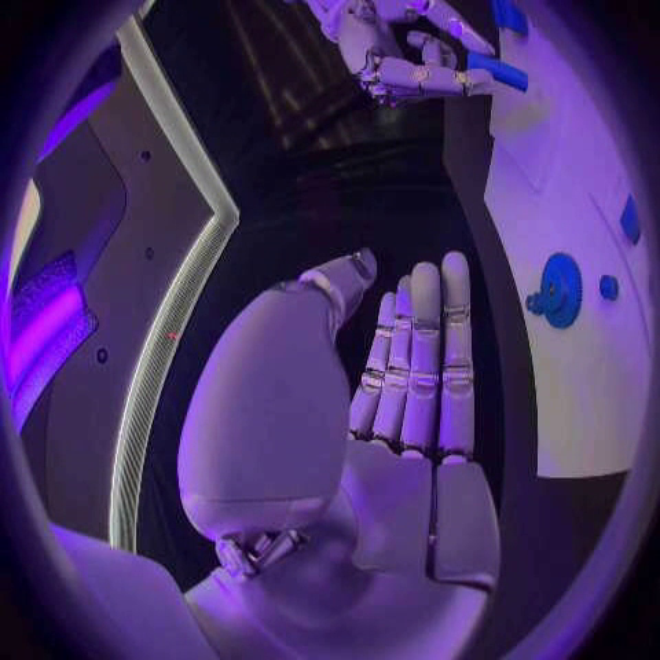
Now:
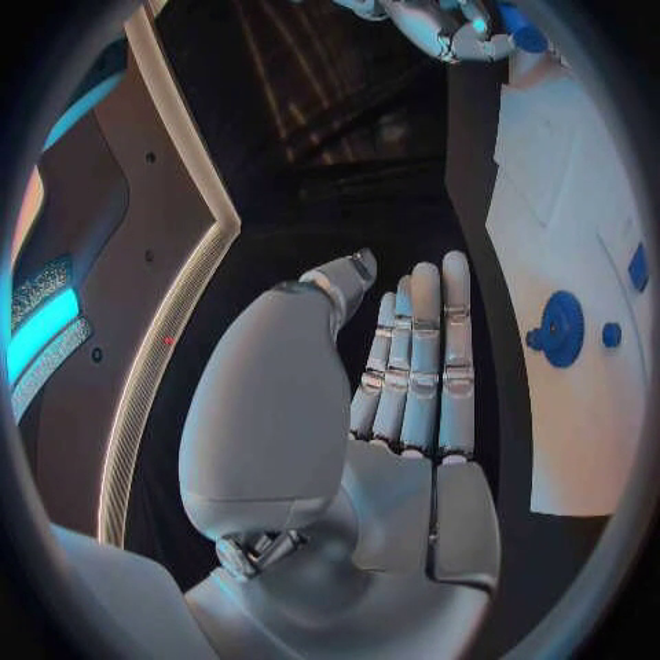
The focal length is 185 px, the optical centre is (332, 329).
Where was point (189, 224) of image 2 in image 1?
[187, 219]
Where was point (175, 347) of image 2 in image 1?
[179, 341]
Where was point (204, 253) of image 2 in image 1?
[204, 247]
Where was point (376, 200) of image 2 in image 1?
[374, 182]
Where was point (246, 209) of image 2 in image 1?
[244, 199]
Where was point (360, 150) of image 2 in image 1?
[357, 133]
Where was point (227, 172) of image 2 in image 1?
[223, 164]
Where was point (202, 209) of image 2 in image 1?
[200, 203]
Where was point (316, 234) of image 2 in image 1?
[316, 219]
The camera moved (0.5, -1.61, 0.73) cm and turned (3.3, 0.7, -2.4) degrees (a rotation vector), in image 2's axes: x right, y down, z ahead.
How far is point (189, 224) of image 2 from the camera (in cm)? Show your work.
In image 1: (187, 219)
Lens distortion: too large to triangulate
Depth by eye ≈ 109.1 cm
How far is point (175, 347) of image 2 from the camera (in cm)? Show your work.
In image 1: (179, 341)
Lens distortion: too large to triangulate
Depth by eye ≈ 118.7 cm
